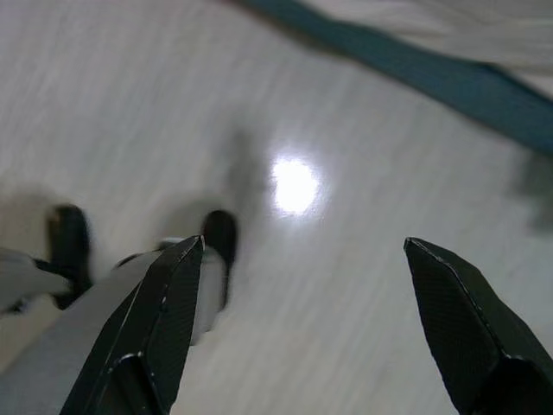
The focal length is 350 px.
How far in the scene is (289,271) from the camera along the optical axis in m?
0.635

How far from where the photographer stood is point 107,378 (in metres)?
0.063

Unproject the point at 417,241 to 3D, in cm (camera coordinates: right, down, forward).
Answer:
(4.4, 1.2, 10.8)

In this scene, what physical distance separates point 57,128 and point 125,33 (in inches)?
8.07

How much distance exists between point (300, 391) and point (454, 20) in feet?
2.063

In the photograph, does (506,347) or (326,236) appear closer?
(506,347)

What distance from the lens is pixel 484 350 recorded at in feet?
0.232

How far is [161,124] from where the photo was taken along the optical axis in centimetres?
61.7

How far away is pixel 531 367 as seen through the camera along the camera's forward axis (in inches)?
2.52

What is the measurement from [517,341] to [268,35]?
0.616 m

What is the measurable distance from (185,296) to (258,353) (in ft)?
2.085

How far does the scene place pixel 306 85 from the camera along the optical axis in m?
0.601

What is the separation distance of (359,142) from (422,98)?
128 millimetres

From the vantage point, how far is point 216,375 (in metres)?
0.668

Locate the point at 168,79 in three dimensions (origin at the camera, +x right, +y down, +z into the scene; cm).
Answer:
(-18.4, -21.3, 60.8)

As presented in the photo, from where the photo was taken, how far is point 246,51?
1.966ft

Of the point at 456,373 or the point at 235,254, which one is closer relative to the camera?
the point at 456,373

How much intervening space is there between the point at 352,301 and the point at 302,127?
0.325m

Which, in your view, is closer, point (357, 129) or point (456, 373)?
point (456, 373)

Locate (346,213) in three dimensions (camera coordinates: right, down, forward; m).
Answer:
(0.126, 0.019, 0.621)

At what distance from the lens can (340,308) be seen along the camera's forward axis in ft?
2.098
